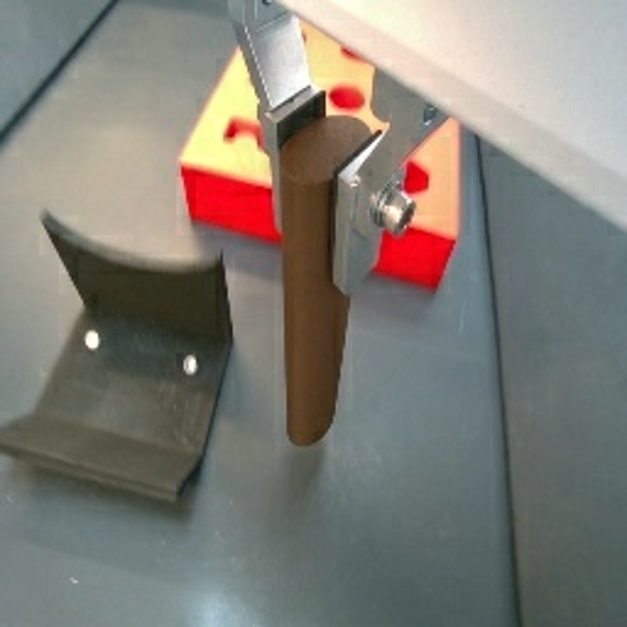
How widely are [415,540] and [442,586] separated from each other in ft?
0.08

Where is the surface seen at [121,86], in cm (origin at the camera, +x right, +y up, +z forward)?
(-21.4, 19.7, 43.8)

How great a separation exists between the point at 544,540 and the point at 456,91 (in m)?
0.23

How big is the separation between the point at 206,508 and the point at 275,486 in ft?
0.15

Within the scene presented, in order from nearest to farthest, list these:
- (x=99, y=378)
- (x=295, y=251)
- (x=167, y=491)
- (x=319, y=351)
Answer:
(x=295, y=251) → (x=319, y=351) → (x=167, y=491) → (x=99, y=378)

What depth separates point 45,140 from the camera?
38.9 centimetres

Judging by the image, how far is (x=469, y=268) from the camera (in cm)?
34.5

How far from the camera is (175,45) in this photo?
48.3 centimetres

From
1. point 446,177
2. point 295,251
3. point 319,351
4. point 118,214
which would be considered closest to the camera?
point 295,251

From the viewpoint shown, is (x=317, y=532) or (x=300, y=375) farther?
(x=317, y=532)

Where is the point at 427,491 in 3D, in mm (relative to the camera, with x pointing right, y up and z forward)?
(81, -90, 256)

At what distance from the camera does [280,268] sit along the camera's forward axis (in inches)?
13.11

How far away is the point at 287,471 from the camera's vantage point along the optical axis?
25.7 cm

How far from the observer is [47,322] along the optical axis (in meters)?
0.30

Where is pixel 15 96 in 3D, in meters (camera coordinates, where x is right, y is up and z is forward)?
(-0.310, 0.173, 0.404)

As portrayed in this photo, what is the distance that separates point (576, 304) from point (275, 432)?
0.734ft

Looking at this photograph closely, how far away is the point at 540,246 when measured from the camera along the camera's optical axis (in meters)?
0.31

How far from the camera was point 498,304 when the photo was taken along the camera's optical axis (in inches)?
12.52

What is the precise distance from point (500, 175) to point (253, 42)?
1.097ft

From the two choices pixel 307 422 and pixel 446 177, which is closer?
pixel 307 422

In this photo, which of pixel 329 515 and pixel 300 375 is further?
pixel 329 515

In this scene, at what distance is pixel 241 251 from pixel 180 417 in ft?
0.41

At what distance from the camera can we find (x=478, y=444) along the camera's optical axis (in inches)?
10.73
